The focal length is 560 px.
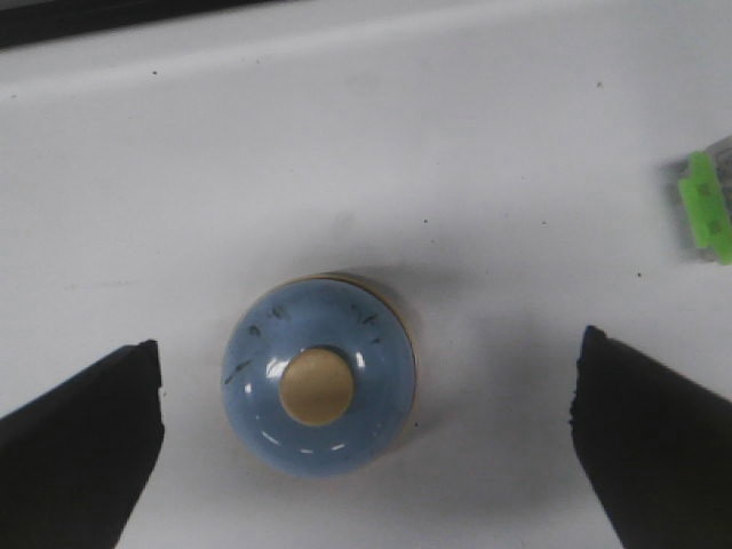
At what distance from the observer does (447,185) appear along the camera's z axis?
0.208m

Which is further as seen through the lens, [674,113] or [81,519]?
[674,113]

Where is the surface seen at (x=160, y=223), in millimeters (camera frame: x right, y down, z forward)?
(-74, -9, 203)

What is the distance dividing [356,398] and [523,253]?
85 mm

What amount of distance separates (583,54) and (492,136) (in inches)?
1.91

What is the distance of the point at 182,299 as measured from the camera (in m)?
0.199

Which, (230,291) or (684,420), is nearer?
(684,420)

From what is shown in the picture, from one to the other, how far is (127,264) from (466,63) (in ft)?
0.477

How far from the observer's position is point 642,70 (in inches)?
8.47

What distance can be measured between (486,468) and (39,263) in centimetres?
17.2

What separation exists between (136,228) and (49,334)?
4.6 centimetres

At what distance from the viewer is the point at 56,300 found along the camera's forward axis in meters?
0.197

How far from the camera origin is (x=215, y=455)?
7.57 inches

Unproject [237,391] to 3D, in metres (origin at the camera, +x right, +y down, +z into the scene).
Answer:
(-0.038, 0.042, 0.165)

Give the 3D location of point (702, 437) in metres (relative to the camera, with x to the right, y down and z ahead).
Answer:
(0.043, 0.024, 0.072)

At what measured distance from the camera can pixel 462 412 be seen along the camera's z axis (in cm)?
19.6

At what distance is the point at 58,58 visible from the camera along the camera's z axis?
0.211 m

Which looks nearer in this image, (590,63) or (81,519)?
(81,519)

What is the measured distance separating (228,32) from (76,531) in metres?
0.184

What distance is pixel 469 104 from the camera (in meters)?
0.212

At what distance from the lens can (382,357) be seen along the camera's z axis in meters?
0.166
